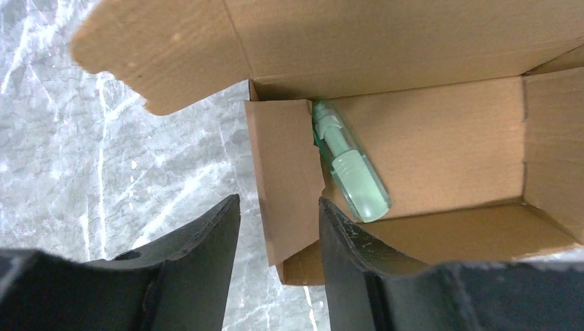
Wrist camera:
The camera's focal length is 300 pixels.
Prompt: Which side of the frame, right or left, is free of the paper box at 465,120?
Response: Left.

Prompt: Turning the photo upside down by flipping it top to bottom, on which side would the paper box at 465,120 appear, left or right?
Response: Right.

